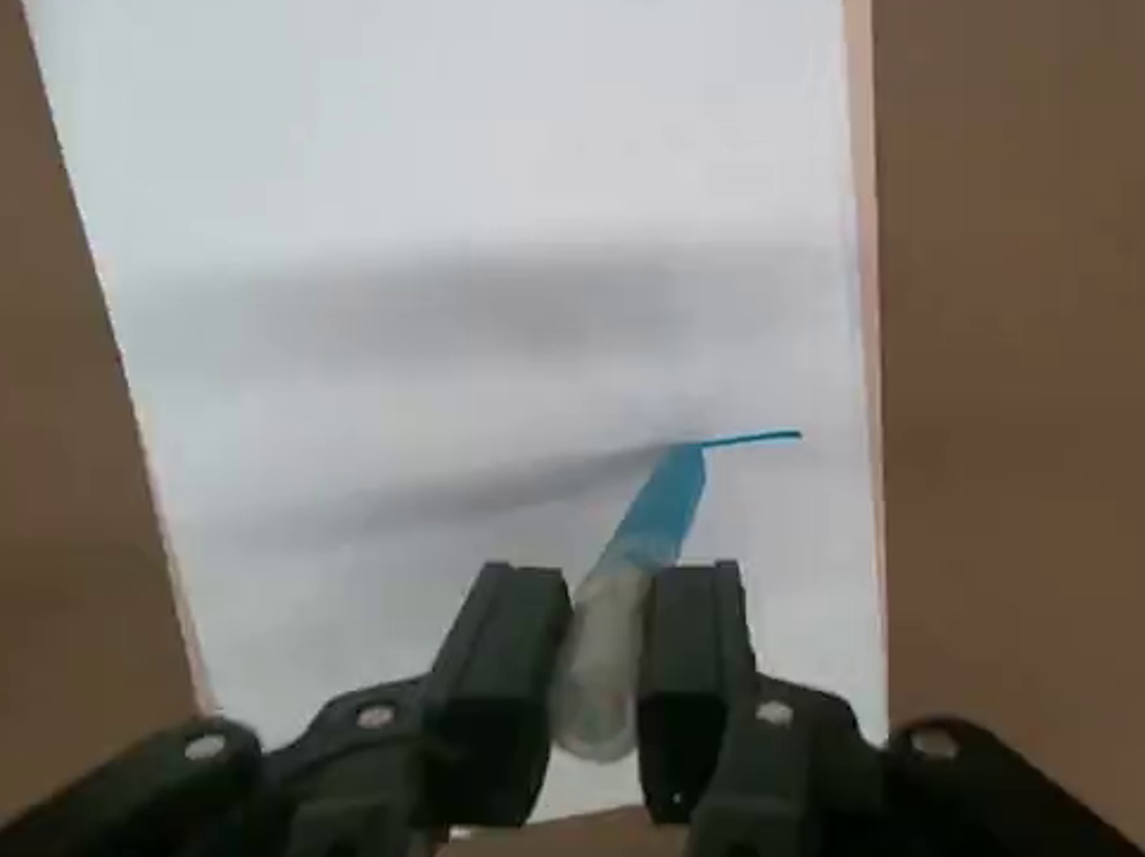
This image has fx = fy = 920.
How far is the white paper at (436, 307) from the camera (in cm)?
26.6
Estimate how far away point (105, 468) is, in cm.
26.3
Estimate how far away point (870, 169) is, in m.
0.277
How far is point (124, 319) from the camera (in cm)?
25.4
